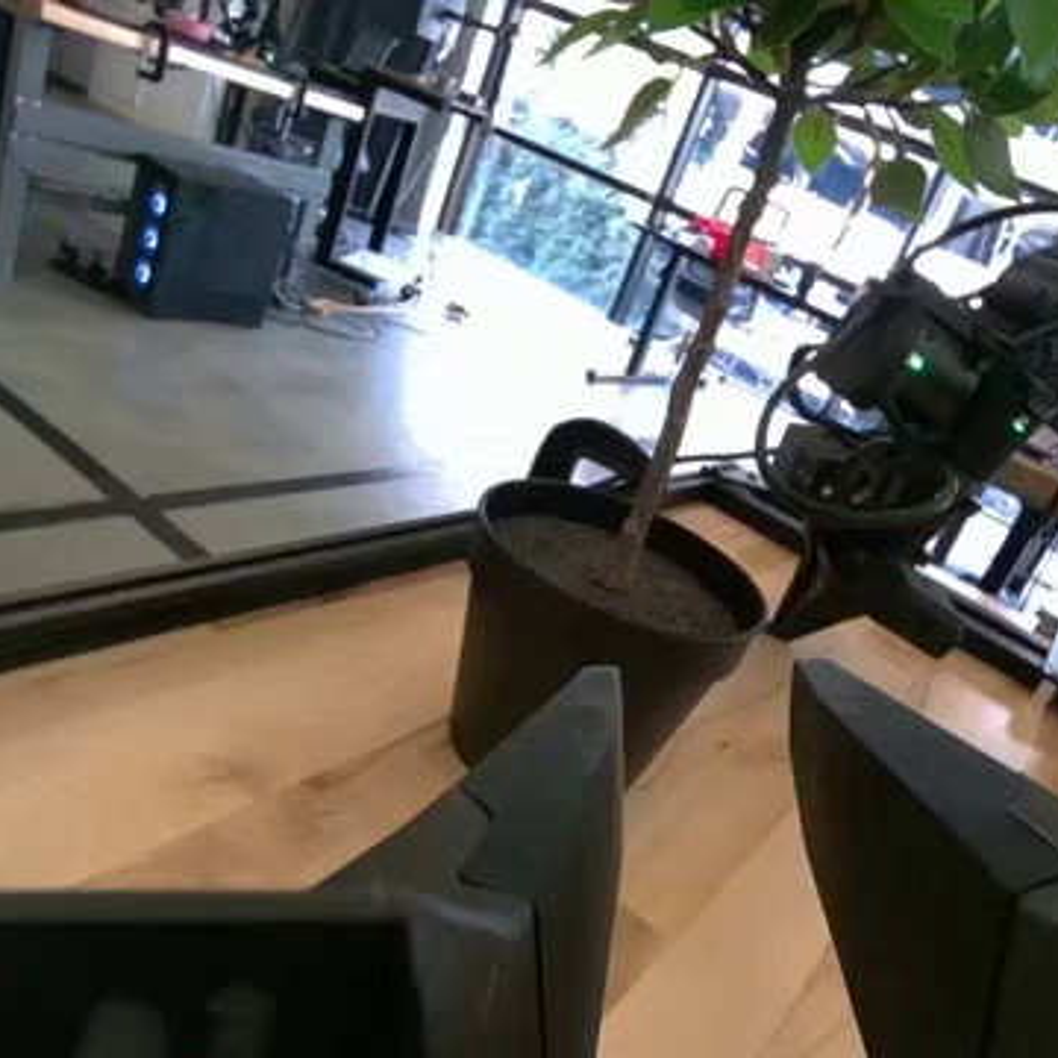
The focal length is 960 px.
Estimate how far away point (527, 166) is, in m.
4.814
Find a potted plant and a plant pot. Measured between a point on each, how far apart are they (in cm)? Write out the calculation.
Potted plant: pixel (621, 583), depth ~ 38.2 cm
Plant pot: pixel (542, 633), depth ~ 33.5 cm
Gap in the image plane ~ 3.2 cm
Depth gap = 38.2 - 33.5 = 4.7 cm
Distance = sqrt(gap in the image plane**2 + depth gap**2) = sqrt(3.2**2 + 4.7**2) = 5.7 cm
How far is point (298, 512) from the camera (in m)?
2.379
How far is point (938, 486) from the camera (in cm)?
54.0
